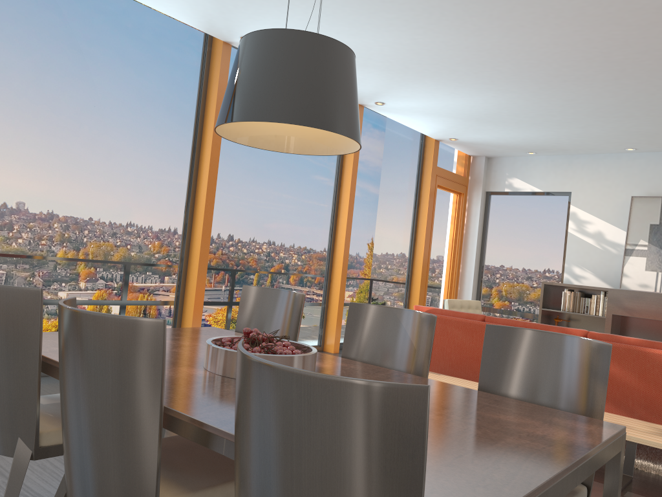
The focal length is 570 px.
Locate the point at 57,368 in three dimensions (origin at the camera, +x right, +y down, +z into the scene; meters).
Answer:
(-0.97, 0.44, 2.03)

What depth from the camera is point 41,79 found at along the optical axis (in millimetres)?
4438

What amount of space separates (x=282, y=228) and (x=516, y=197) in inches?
182

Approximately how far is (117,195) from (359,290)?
3.76 m

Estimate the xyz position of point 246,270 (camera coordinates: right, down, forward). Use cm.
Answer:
(-91, 29, 621)

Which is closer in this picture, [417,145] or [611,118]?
[611,118]

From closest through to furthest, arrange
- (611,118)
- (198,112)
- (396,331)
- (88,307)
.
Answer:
(396,331) → (88,307) → (198,112) → (611,118)

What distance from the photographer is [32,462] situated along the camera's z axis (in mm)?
2866

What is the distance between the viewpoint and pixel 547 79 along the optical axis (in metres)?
5.67

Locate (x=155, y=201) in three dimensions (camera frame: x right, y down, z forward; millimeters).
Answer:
(-1619, -386, 5287)

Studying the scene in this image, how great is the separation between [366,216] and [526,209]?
3.07 m

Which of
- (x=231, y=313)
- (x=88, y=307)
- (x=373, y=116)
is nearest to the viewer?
(x=88, y=307)

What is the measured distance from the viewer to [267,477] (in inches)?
41.4

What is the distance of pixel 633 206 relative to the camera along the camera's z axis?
26.6 ft

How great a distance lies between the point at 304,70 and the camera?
1978 millimetres

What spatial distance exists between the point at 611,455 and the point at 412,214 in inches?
279

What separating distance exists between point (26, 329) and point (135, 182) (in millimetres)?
3403

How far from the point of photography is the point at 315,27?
4970 mm

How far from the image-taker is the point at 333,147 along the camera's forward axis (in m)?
2.43

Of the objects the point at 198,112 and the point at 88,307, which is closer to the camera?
the point at 88,307

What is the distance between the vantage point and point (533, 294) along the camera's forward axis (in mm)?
9112

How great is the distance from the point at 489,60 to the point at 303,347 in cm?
404

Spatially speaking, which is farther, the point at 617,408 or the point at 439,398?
the point at 617,408
